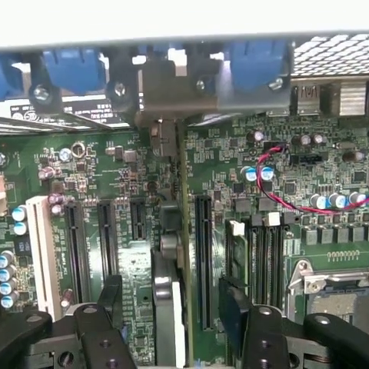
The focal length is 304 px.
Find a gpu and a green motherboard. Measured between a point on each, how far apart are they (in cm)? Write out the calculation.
Gpu: pixel (168, 326), depth ~ 12.7 cm
Green motherboard: pixel (298, 193), depth ~ 19.6 cm
Offset in the image plane ~ 10.2 cm
Depth offset = 19.6 - 12.7 = 6.9 cm
Distance = sqrt(offset in the image plane**2 + depth offset**2) = sqrt(10.2**2 + 6.9**2) = 12.3 cm
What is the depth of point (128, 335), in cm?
20.7
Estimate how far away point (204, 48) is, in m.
0.075
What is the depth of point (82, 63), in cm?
6.5
